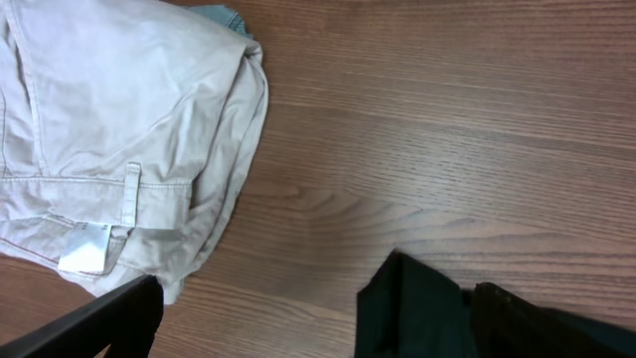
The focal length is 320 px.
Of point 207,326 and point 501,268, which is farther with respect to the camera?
point 207,326

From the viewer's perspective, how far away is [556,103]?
12.72 inches

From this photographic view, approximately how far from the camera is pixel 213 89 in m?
0.291

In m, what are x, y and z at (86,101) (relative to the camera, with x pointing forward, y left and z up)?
(0.289, 0.210, 0.070)

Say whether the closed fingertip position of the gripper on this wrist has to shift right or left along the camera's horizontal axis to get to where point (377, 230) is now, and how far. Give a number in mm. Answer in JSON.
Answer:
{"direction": "right", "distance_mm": 62}

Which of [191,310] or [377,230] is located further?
[191,310]

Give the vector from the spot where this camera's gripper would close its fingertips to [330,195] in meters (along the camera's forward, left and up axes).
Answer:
(0.254, -0.013, 0.017)

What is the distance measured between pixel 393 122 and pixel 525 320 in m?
0.288

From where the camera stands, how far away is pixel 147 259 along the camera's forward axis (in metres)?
0.293

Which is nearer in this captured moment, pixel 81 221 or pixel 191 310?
pixel 81 221

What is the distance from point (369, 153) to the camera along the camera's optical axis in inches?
13.60

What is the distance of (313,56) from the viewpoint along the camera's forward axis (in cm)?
35.4

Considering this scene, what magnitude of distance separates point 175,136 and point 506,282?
13.80 inches

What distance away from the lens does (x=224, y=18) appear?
325 millimetres

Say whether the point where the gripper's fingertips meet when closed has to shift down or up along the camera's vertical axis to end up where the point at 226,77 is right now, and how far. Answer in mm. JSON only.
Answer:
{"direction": "up", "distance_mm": 127}

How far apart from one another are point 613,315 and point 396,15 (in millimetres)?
373

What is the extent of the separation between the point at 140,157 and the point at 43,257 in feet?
0.392

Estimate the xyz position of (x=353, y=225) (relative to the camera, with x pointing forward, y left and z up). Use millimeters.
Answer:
(346, -36, -49)

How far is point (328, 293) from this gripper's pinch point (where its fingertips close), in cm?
26.8

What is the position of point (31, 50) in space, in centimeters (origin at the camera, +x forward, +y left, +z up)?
(27.8, 25.0, 11.3)

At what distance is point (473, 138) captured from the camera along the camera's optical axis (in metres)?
0.332

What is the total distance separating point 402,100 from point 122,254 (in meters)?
0.313

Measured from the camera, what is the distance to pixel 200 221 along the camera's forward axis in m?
0.318

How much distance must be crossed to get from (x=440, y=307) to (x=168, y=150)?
0.298m

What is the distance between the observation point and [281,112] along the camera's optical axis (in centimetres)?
35.8
